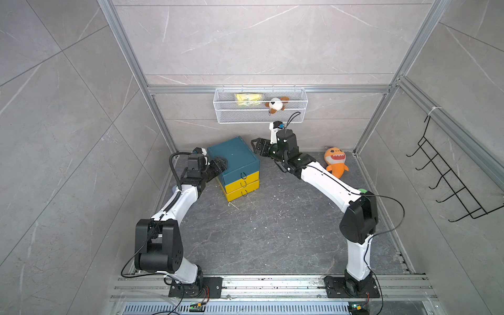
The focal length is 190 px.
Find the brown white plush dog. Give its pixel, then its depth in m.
(275, 104), 0.872 m
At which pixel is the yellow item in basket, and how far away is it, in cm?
(242, 99), 85.5 cm
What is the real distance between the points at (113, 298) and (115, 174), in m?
0.478
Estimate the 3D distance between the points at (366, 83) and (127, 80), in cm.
110.6
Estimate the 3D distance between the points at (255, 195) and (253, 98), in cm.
49.4
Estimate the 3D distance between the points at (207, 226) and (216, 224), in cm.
4.4
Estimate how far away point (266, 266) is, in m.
0.804
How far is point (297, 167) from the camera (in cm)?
61.9
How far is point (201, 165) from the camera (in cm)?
70.8
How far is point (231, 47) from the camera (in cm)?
80.9
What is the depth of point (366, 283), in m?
0.655
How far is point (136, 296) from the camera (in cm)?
74.2
